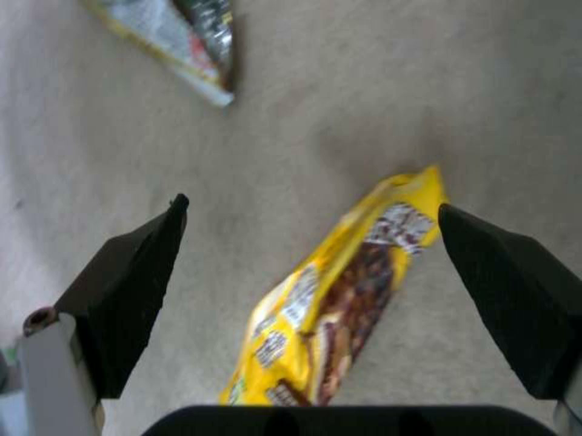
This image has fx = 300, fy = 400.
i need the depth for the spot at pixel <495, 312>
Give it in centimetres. 9
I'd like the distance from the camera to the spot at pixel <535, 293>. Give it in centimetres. 8
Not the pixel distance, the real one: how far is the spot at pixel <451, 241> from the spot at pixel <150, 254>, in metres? 0.11
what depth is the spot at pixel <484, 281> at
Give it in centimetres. 10
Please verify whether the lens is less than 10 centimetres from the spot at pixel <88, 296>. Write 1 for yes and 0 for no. 1
